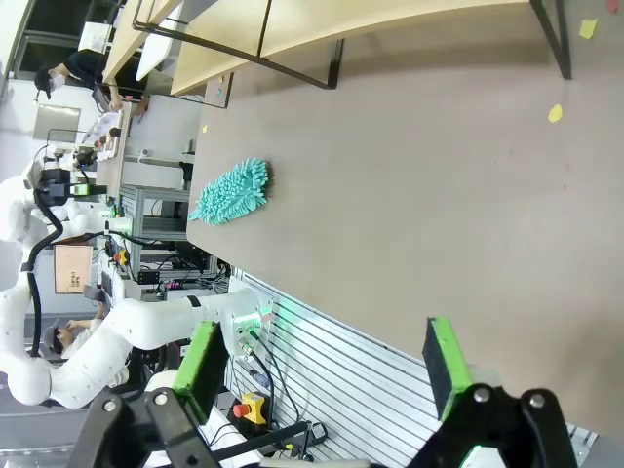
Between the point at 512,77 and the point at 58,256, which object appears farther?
the point at 58,256

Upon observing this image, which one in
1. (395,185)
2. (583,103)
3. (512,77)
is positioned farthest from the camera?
(395,185)

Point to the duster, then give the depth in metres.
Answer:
(230, 191), 0.788 metres

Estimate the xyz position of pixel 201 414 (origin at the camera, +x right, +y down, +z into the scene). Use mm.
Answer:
(-38, 59, 108)

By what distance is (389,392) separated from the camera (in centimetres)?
66.4

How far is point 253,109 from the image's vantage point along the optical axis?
0.776 m

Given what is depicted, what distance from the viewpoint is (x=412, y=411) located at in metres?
0.617

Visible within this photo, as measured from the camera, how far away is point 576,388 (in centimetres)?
29.6

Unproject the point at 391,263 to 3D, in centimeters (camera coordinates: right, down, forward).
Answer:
(11.6, 3.1, 50.4)

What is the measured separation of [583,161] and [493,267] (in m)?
0.169

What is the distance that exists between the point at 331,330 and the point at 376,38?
0.609m

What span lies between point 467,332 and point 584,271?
0.169 metres

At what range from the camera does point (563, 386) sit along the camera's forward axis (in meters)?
0.310

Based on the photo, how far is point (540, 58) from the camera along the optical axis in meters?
0.324

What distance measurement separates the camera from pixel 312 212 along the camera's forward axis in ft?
2.064

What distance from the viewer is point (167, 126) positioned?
3.602 metres

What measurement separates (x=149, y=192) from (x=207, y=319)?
1504mm

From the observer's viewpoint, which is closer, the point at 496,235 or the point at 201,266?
the point at 496,235
